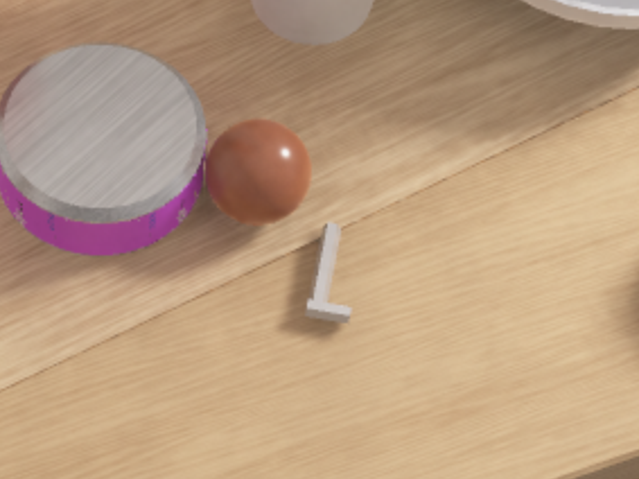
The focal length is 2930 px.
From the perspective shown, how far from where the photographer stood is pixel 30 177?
1153mm

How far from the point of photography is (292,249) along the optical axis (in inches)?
46.66

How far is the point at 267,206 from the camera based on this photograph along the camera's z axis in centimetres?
116.2

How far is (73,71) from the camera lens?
3.869 feet
